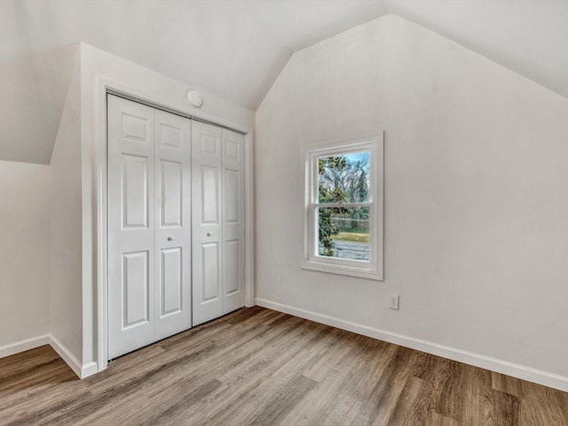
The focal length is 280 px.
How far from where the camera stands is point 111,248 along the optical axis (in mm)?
2148

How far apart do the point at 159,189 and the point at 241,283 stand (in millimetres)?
1500

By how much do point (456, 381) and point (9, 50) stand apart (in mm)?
3727

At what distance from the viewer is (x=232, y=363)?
2182mm

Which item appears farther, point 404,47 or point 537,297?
point 404,47

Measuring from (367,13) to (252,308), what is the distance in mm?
3226

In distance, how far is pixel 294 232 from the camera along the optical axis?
315 cm

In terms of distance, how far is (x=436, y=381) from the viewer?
6.67 ft

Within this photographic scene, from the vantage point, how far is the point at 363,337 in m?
2.68

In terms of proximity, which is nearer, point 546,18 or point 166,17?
point 546,18

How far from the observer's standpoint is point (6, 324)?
88.6 inches

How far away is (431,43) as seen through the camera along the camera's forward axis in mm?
2381

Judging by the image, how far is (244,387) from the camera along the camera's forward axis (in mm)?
1909

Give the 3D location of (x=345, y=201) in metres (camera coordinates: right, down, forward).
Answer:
(0.62, -0.12, 2.94)

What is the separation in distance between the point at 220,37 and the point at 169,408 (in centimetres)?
289

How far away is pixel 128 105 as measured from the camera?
2270 millimetres

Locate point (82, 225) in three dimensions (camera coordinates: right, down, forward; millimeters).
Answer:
(-1458, 93, 1978)

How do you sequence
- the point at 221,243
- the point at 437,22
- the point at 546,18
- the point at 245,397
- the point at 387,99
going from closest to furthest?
1. the point at 546,18
2. the point at 245,397
3. the point at 437,22
4. the point at 387,99
5. the point at 221,243

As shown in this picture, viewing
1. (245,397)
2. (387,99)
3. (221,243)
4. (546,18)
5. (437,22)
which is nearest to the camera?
(546,18)

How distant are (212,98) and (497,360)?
3.34 metres

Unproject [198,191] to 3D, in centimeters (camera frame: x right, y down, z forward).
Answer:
(-87, -22, 282)

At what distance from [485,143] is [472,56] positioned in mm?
670

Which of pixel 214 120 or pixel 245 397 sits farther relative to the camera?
pixel 214 120
